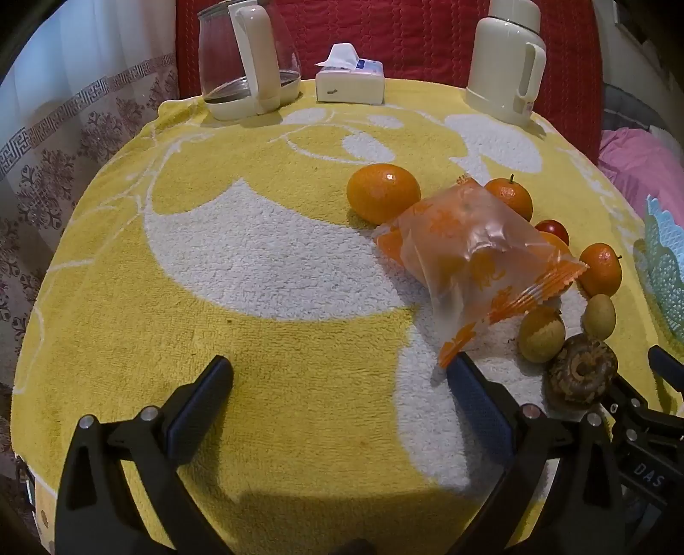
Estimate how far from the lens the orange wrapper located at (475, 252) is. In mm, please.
90 mm
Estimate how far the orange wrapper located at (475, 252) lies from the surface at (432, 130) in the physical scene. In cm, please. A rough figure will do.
23 cm
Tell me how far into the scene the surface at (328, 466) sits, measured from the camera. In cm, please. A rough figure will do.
9 cm
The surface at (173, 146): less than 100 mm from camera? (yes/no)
No
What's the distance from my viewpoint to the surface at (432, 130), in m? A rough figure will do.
0.24 m
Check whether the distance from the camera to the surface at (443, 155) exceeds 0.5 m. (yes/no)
No
